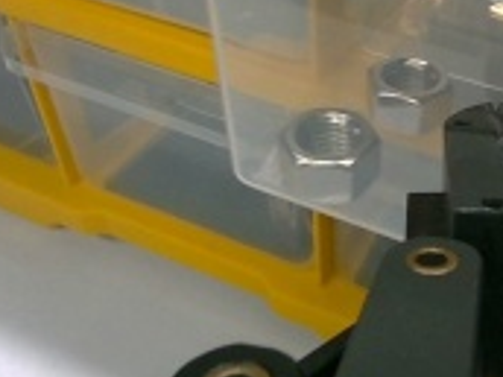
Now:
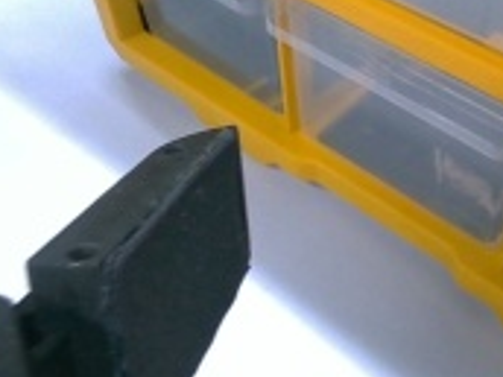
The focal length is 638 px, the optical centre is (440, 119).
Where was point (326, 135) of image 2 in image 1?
[114, 182]
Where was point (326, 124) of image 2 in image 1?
[114, 170]
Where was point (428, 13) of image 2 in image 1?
[178, 20]
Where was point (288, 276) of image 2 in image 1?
[80, 345]
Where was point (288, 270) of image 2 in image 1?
[80, 339]
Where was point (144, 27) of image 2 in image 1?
out of view
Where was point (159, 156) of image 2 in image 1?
on the gripper
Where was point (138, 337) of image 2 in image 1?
on the gripper
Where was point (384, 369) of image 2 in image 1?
out of view
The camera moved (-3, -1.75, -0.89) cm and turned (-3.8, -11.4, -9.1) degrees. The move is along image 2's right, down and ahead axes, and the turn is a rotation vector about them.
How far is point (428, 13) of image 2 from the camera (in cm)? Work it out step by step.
Same point in image 1: (178, 20)
Lens distortion: small
Without the rotation = (178, 20) rotated by (3.8, 11.4, 9.1) degrees = (335, -46)
Parallax in x = 335 - 428 = -93 px
Pixels from centre = 335 - 440 = -105 px
Depth = (focal length * move right - pixels from centre * move ahead) / parallax = (638 * (-3) - (-105) * (-0.89)) / (-93) = (-1914 - 93.45) / (-93) = -2007.45 / (-93) = 21.6 cm
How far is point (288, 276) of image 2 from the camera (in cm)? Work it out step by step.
Same point in image 1: (80, 345)
Lens distortion: small
Without the rotation = (80, 345) rotated by (3.8, 11.4, 9.1) degrees = (213, 237)
Parallax in x = 213 - 288 = -75 px
Pixels from centre = 213 - 440 = -227 px
Depth = (focal length * move right - pixels from centre * move ahead) / parallax = (638 * (-3) - (-227) * (-0.89)) / (-75) = (-1914 - 202.03) / (-75) = -2116.03 / (-75) = 28.2 cm
